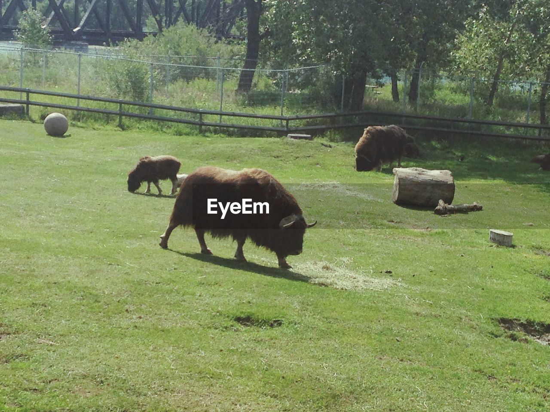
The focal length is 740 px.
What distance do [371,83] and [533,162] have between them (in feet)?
34.0

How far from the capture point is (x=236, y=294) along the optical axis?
29.9 feet

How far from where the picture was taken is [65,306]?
26.3ft

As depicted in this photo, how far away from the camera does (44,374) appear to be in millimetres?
6406

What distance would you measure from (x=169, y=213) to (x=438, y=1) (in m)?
19.5

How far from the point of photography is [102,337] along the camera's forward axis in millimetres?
7363

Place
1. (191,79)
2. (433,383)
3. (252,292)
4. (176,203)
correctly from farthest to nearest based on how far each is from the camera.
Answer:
(191,79)
(176,203)
(252,292)
(433,383)

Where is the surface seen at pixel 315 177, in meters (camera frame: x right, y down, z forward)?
(1.21, -0.85, 22.14)

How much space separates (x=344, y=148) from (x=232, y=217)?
1678 cm

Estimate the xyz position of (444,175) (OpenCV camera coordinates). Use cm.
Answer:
(419, -75, 1836)

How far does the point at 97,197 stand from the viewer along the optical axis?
52.7 feet

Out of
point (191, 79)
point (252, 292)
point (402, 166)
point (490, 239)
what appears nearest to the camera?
point (252, 292)

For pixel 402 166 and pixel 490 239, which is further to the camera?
pixel 402 166

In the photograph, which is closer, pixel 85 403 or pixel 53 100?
pixel 85 403

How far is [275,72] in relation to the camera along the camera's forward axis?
31.9 m

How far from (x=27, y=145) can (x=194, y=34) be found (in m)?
25.2

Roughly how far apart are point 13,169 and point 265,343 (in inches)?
497

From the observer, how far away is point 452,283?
11656 mm

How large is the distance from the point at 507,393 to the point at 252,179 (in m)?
4.87

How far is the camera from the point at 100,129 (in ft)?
94.2

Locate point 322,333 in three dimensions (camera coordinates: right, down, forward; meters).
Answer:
(0.54, 1.43, 8.32)

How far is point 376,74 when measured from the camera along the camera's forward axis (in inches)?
1258
